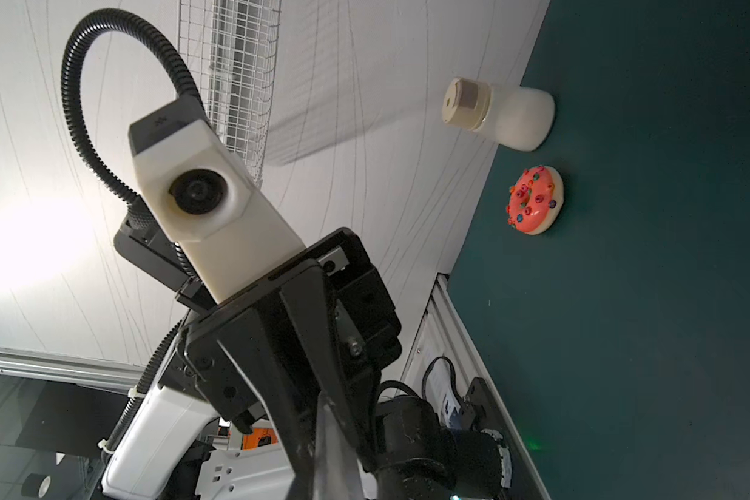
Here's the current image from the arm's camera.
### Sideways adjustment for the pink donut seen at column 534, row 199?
Best guess: 7.5in to the right.

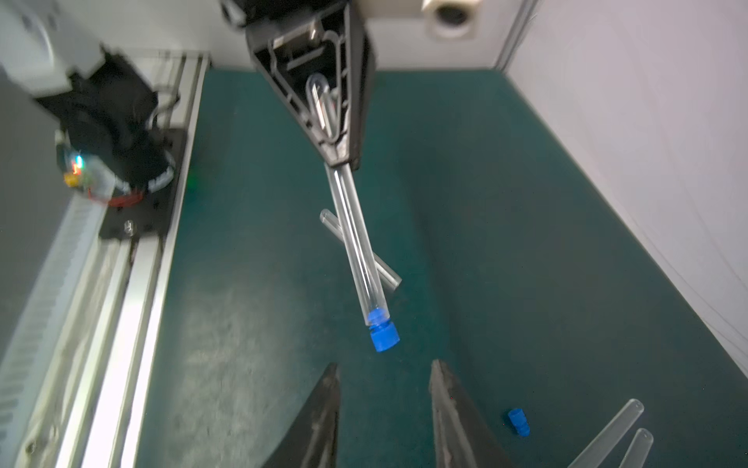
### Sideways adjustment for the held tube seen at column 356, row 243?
Best guess: 0.6in to the left.

